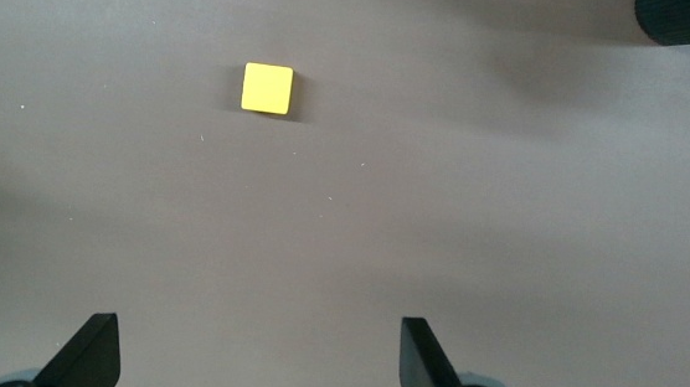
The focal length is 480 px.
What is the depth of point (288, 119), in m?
0.57
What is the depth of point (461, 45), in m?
0.55
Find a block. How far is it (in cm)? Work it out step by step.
Position in the image: (266, 83)
Edge pixels: (243, 85), (291, 91)
Apparent size = √((291 − 243)² + (91 − 85)²) = 48 px
True size ≈ 5.1 cm
Depth = focal length × true size / apparent size = 480 × 5.1 / 48 = 51.0 cm
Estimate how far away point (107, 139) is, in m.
0.58
